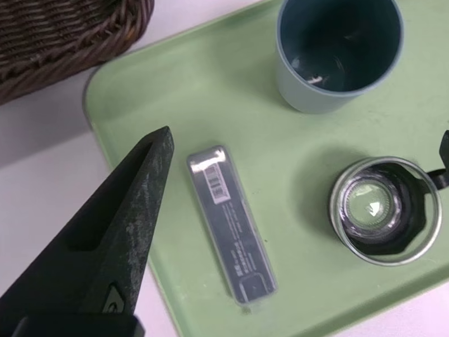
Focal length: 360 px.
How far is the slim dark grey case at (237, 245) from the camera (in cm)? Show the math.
Real size: about 12.2 cm
Edge pixels: (203, 150), (257, 299)
Size in pixels = sqrt((257 - 203)^2 + (299 - 150)^2) = 158 px
Distance from the camera = focal length * real size / size in pixels = 360 * 12.2 / 158 = 27.8 cm
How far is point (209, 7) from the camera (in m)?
0.303
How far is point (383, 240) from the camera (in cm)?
27.8
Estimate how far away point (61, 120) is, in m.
0.293
